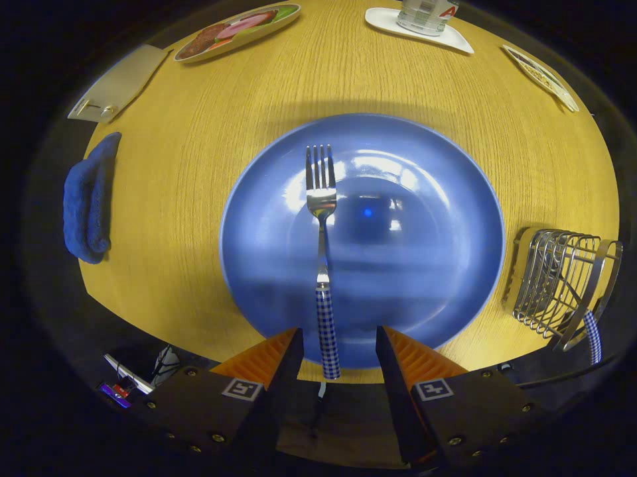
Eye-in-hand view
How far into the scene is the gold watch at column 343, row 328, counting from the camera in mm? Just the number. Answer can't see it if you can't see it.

can't see it

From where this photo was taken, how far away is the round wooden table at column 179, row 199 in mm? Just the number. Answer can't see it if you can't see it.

188

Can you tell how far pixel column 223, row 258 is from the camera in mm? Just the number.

143

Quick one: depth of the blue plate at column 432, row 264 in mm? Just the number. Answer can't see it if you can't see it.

153

